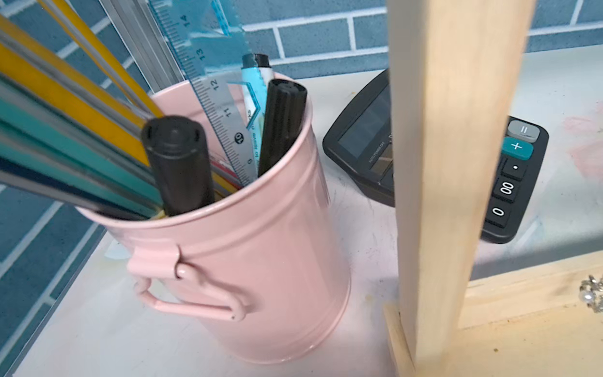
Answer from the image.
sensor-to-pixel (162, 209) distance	129mm.
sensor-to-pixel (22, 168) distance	97mm.
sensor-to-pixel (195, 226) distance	112mm.
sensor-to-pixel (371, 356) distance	167mm.
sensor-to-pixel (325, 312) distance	172mm.
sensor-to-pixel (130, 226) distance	112mm.
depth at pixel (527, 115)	266mm.
